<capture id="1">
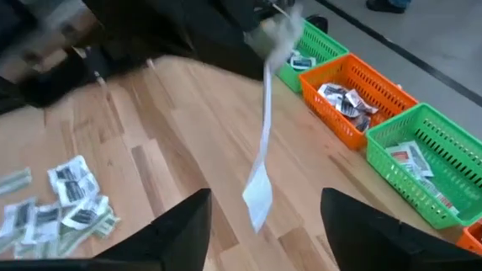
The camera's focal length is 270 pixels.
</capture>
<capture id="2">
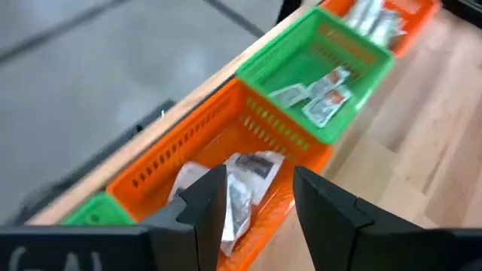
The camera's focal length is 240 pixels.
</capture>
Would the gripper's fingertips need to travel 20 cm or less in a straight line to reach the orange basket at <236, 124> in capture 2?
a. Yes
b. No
a
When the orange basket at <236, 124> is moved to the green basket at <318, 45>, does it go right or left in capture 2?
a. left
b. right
b
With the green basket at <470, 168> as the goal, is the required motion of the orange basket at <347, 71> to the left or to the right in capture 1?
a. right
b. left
a
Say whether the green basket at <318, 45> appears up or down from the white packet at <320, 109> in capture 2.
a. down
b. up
b
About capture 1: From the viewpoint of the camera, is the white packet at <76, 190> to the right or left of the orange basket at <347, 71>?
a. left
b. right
a
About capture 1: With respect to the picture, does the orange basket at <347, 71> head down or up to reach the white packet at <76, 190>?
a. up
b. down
b
